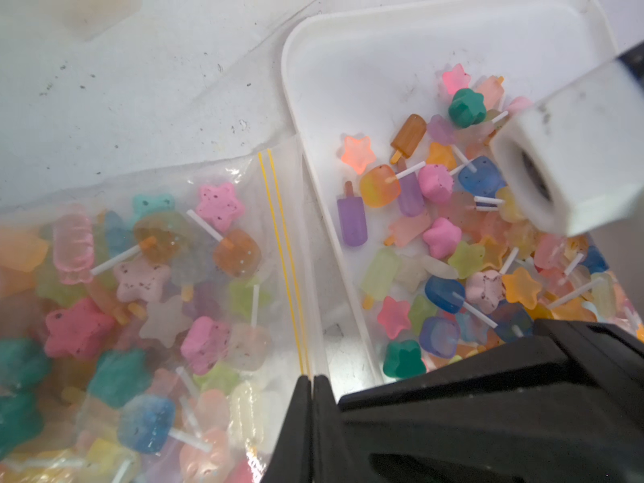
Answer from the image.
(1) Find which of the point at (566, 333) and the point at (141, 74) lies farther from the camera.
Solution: the point at (141, 74)
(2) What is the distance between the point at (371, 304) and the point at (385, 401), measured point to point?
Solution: 2.3in
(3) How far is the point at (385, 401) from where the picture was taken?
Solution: 4.1in
